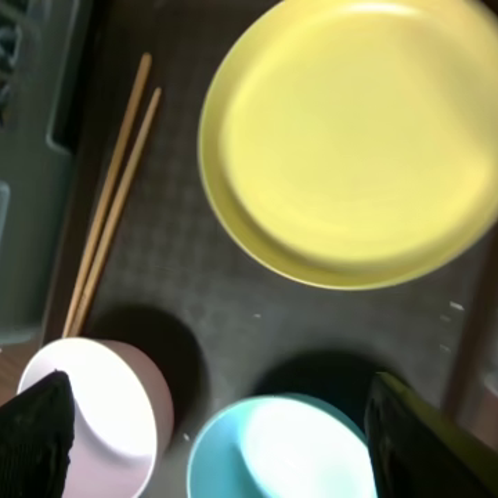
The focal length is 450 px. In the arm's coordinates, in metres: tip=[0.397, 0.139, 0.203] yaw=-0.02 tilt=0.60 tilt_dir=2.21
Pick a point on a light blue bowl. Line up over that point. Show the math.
Light blue bowl: at (278, 444)
Going straight down, the gripper lands at: (340, 313)
Error right in the picture ≈ -0.038 m
Error up in the picture ≈ -0.087 m
Picture right, in the arm's axes = (cos(yaw), sin(yaw)) = (cos(-0.02), sin(-0.02)) = (1.000, -0.020)
Picture up, in the arm's axes = (-sin(yaw), cos(yaw)) = (0.020, 1.000)
Move = error right × picture right + error up × picture up = -0.038 × (1.000, -0.020) + (-0.087) × (0.020, 1.000) = (-0.040, -0.086) m
New position = tip + move = (0.397, 0.139) + (-0.040, -0.086) = (0.357, 0.053) m
Length of the move = √((-0.040)² + (-0.086)²) = 0.095 m
Already lined up (within 0.02 m)? 0.095 ≥ 0.02, so no
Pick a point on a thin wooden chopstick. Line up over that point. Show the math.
Thin wooden chopstick: at (118, 202)
Going straight down, the gripper lands at: (340, 313)
Error right in the picture ≈ -0.166 m
Error up in the picture ≈ 0.076 m
Picture right, in the arm's axes = (cos(yaw), sin(yaw)) = (cos(-0.02), sin(-0.02)) = (1.000, -0.020)
Picture up, in the arm's axes = (-sin(yaw), cos(yaw)) = (0.020, 1.000)
Move = error right × picture right + error up × picture up = -0.166 × (1.000, -0.020) + 0.076 × (0.020, 1.000) = (-0.164, 0.079) m
New position = tip + move = (0.397, 0.139) + (-0.164, 0.079) = (0.233, 0.218) m
Length of the move = √((-0.164)² + 0.079²) = 0.182 m
Already lined up (within 0.02 m)? 0.182 ≥ 0.02, so no
